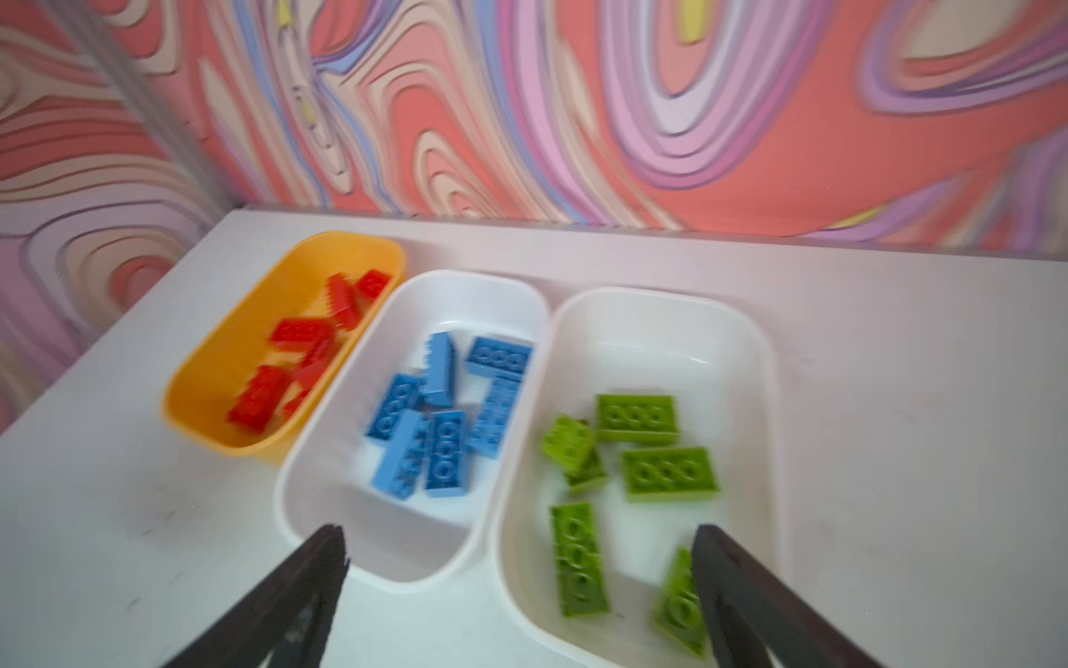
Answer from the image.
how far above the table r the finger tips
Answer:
21.2 centimetres
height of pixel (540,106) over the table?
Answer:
12.5 centimetres
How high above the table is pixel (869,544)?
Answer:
0.0 centimetres
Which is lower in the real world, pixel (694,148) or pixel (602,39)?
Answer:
pixel (694,148)
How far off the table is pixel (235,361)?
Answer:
3.1 centimetres
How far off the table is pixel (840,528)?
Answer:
0.0 centimetres
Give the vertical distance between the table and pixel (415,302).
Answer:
4.9 centimetres
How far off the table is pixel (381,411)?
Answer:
2.5 centimetres
